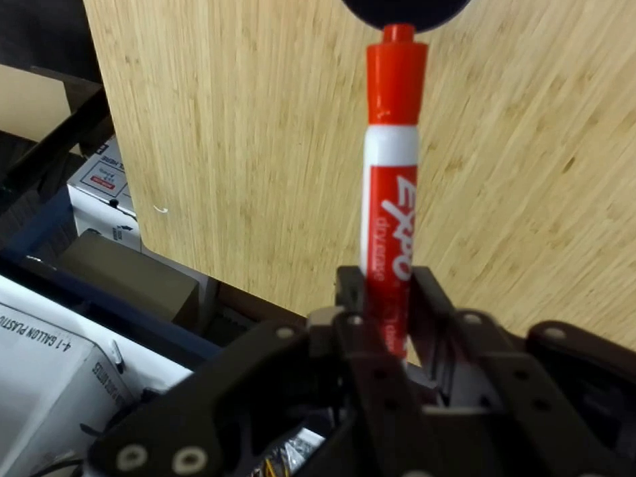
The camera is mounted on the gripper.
the spot at <395, 180> distance from lens:
14.6 cm
further back: the spot at <199, 88> or the spot at <6, 365>:
The spot at <6, 365>
distant one of the spot at <198, 60>, the spot at <94, 264>:
The spot at <94, 264>
the spot at <466, 118> distance to camera:
45.7 cm
distance the spot at <441, 75> to the spot at <94, 264>:
83.6 cm
the spot at <441, 75> depth (from camera):
43.6 cm
